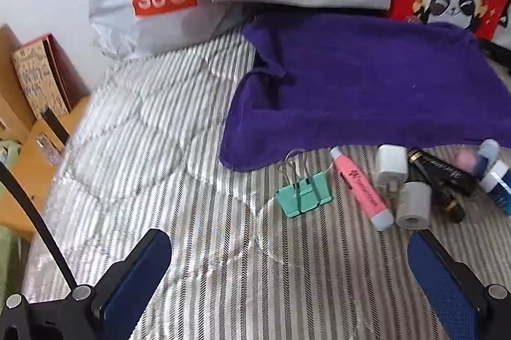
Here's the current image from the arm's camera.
Distance of the blue-and-white bottle from the lens? Report lengths in centimeters. Answer in JSON. Answer: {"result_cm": 20}
Quick check: how far is the pink highlighter near x=360, y=188 from the blue-and-white bottle near x=510, y=195? Report lengths in centimeters. Answer in JSON. Answer: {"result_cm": 15}
Compute the depth of the pink highlighter in camera coordinates. Report lengths in centimeters. Answer in JSON. Answer: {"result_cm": 23}
What's the depth of the small grey roll in this frame? Report lengths in centimeters. Answer in JSON. Answer: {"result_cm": 20}
Find the distance between the green binder clip and the camera. Report lengths in centimeters. Answer in JSON. Answer: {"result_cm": 23}
